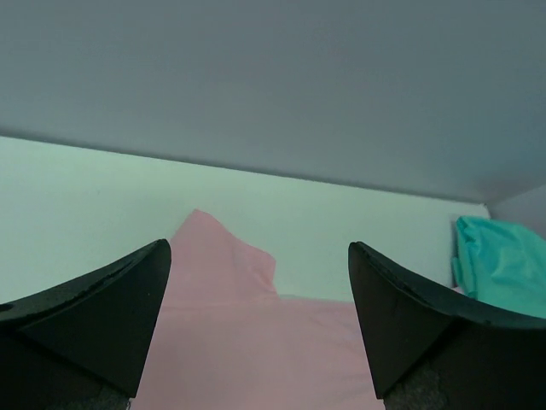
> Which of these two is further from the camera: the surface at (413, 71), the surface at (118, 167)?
surface at (118, 167)
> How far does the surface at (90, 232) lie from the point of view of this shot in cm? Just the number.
35.6
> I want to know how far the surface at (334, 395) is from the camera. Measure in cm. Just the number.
41.2
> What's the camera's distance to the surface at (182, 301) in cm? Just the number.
37.2
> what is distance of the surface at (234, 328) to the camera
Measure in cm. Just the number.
38.6
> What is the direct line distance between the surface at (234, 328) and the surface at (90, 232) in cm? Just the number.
19.0
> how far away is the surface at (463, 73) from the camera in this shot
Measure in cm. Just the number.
35.5
